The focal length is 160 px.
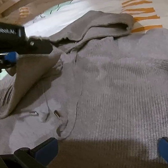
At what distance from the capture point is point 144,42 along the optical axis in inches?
9.07

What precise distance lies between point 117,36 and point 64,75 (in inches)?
4.97

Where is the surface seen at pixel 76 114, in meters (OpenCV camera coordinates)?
(-0.009, 0.035, 0.176)

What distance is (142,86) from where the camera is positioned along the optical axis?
16.8 cm

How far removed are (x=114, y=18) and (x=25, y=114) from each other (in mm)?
242

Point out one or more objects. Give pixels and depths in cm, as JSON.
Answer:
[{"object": "grey hoodie", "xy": [139, 92], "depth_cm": 16.4}]

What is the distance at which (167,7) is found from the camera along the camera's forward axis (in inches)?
12.93

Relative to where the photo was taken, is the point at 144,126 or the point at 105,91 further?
the point at 105,91

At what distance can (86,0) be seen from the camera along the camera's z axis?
57.5 centimetres

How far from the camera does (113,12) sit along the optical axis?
0.422m

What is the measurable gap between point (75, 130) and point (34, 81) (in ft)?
0.390

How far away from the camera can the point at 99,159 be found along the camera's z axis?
12.8cm

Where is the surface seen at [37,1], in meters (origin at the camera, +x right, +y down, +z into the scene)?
(-0.386, -0.653, 1.058)

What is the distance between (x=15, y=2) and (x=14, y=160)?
1.378 metres

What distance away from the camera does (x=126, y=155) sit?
12.1 centimetres

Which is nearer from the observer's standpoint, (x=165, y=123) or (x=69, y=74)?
(x=165, y=123)

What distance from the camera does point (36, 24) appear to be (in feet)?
2.082

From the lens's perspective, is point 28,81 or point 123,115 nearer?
point 123,115
